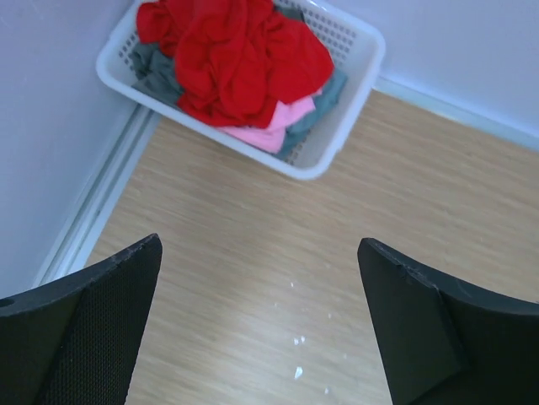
**How far away along the pointing direction is the pink garment near (268, 139) from the gripper fingertips? Round it.**
Roughly 27 centimeters.

**Along the tool's pointing axis, how far past the tip is the cloth near (246, 58)? Round it.**
34 centimeters in the pointing direction.

**Which side of the fingers is the dark grey garment near (152, 67) on, and how far over? Round it.**
It's 17 centimeters to the left.

**right of the claw: the cloth near (246, 58)?**
No.

